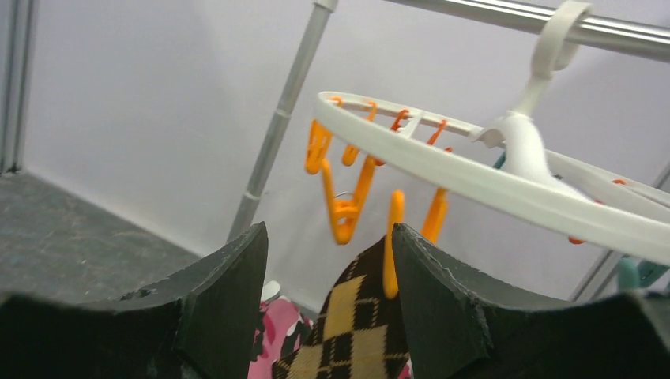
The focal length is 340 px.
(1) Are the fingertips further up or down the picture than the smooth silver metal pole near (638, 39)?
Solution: down
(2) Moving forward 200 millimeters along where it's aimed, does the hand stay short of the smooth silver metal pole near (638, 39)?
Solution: no
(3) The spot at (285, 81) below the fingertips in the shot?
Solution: no
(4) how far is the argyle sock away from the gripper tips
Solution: 94 millimeters
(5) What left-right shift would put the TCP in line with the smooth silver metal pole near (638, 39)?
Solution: right 211 millimeters
